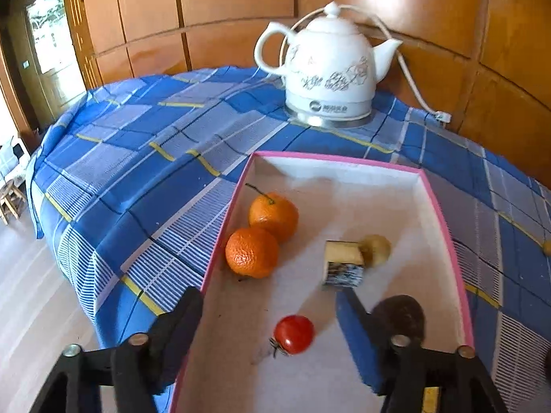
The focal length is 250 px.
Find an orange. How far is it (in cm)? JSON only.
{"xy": [251, 248], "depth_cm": 16.5}
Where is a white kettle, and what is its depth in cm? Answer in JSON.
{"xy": [331, 70], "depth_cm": 28.0}
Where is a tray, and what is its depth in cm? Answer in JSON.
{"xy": [302, 409], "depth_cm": 12.3}
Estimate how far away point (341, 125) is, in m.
0.343
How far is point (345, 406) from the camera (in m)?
0.121
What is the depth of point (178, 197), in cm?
24.8
